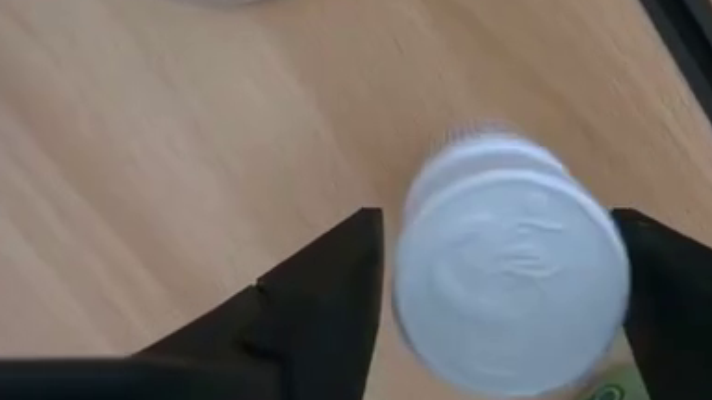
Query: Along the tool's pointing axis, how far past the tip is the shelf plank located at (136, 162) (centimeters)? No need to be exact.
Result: The remaining forward travel before the fingers are even with the shelf plank located at (136, 162) is 4 cm.
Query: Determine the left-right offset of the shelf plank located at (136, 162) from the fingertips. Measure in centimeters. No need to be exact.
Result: The sideways correction needed to align the end effector with the shelf plank located at (136, 162) is 9 cm to the left.
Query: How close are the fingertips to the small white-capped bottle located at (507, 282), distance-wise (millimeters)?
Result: The gap between the jaw tips and the small white-capped bottle located at (507, 282) is about 22 mm.
